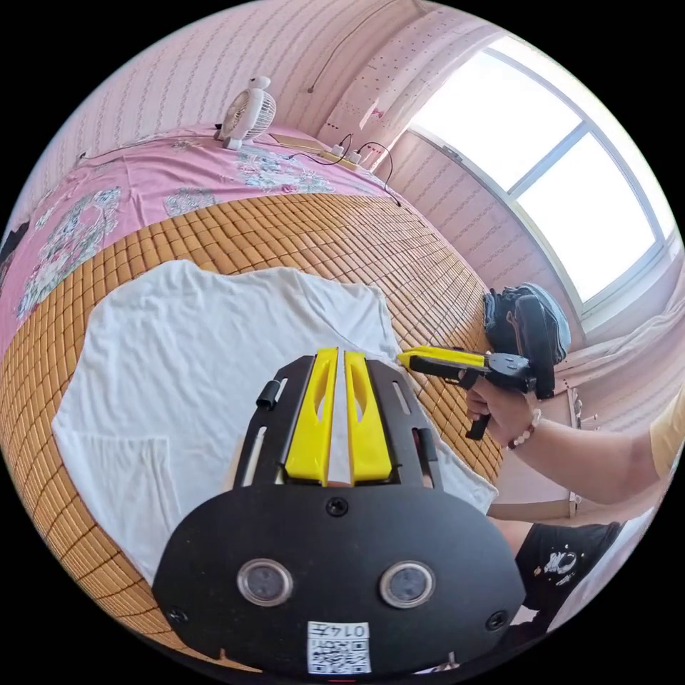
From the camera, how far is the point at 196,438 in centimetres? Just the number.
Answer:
15.8
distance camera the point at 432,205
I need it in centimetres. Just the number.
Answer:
105.2
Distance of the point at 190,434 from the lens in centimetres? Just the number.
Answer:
15.6
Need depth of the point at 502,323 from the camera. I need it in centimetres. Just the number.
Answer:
49.0
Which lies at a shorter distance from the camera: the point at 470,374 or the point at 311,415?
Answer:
point at 311,415
